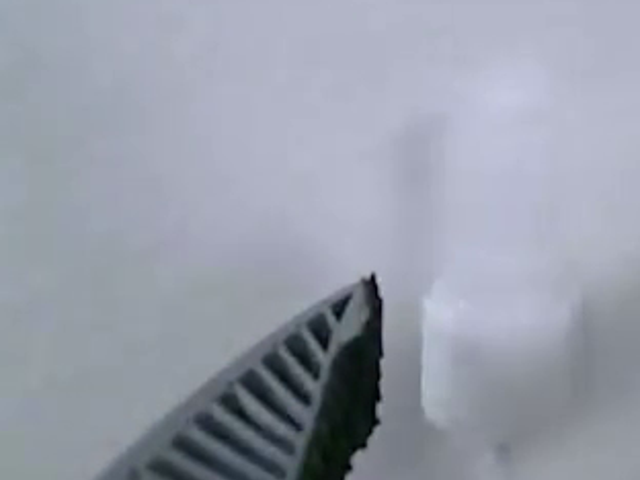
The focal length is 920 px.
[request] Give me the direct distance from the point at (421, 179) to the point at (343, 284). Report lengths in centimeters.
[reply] 2.0 cm
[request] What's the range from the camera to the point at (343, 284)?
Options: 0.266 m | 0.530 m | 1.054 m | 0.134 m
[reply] 0.134 m
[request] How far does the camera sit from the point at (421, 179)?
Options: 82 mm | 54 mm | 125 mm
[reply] 125 mm
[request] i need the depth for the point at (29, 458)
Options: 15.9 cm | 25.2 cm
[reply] 15.9 cm
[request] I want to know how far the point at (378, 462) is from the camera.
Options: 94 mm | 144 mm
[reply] 144 mm
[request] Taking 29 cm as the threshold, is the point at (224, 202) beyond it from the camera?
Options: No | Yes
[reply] No
